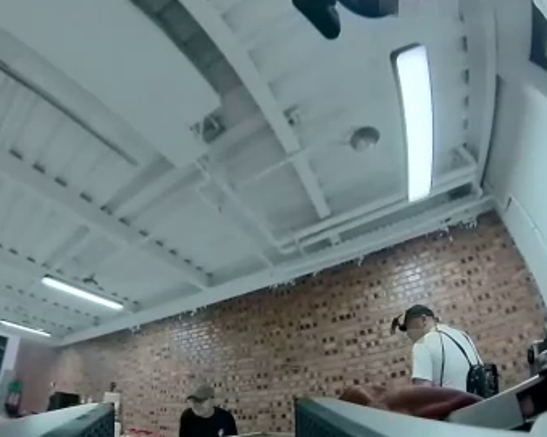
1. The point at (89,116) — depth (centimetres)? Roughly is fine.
122 cm
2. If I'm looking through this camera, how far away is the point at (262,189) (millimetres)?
2322 mm
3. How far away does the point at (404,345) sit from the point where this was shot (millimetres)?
1959 mm
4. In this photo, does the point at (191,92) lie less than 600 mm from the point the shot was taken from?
Nope
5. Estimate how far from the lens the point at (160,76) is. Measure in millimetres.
1166 mm
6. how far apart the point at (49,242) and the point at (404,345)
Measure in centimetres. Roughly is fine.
409 cm
